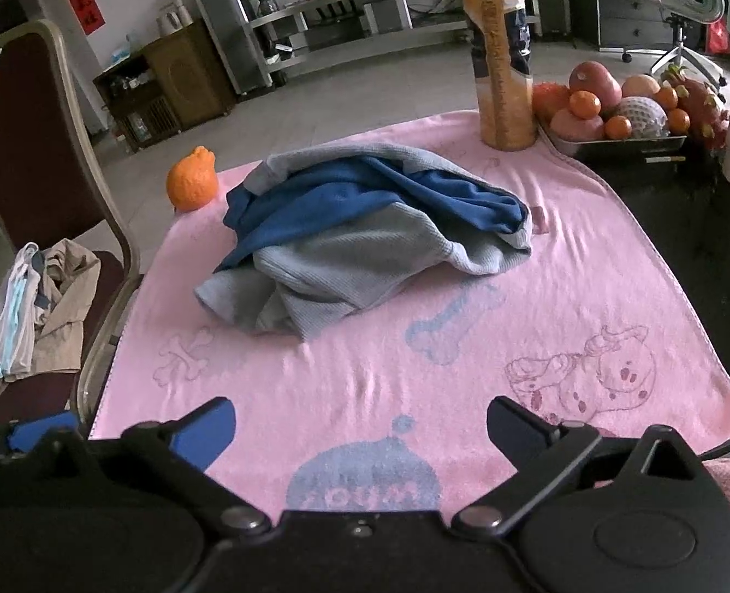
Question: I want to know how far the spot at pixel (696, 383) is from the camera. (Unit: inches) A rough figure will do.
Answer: 11

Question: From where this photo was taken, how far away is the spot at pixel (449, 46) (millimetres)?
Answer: 2055

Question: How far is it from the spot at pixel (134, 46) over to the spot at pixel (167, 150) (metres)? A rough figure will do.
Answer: 0.90

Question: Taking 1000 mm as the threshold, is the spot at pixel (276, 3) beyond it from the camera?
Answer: Yes

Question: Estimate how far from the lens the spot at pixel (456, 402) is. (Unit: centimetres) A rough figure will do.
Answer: 34

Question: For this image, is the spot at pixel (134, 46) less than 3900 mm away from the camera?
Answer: Yes

